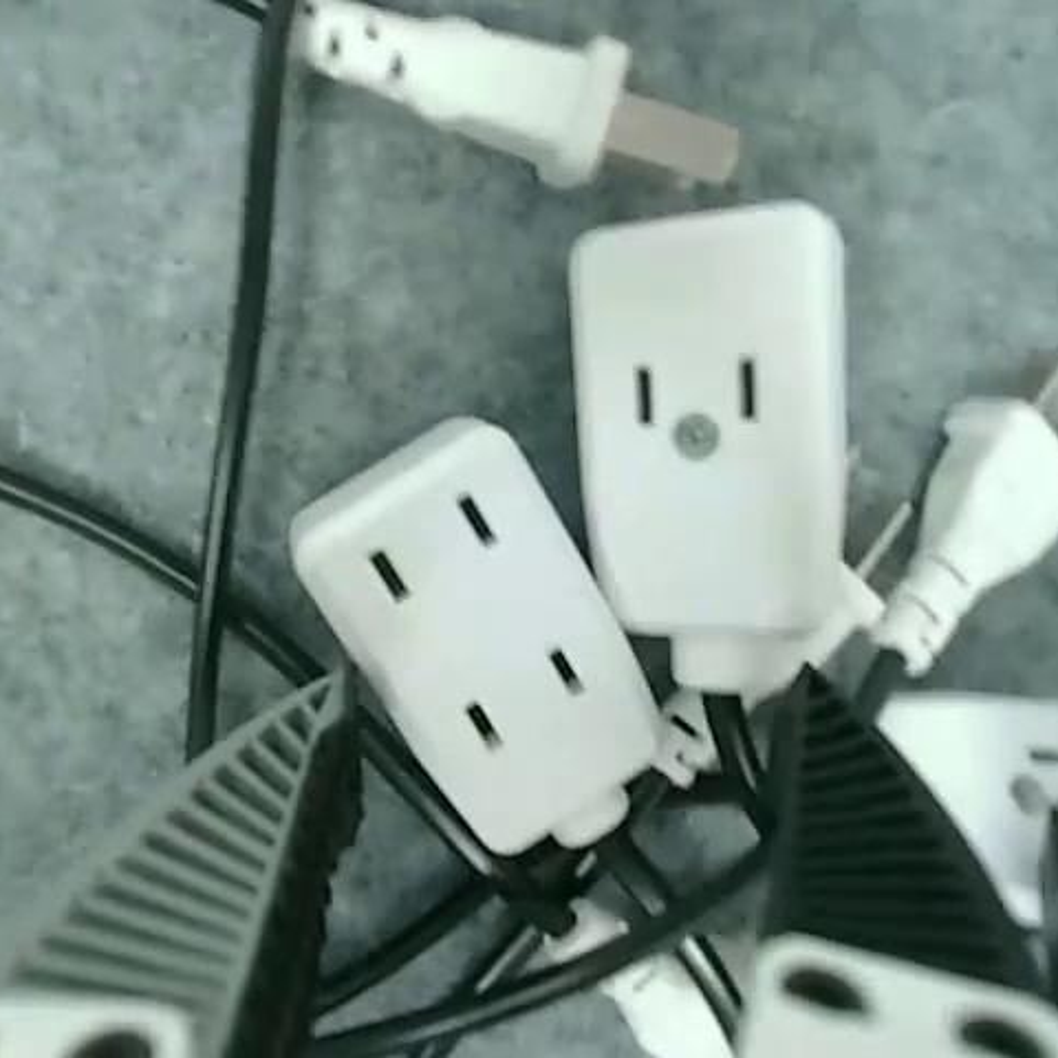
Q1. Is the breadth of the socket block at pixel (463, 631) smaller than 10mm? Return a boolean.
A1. False

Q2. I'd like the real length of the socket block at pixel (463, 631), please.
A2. 2.2in

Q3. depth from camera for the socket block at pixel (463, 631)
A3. 4.7in

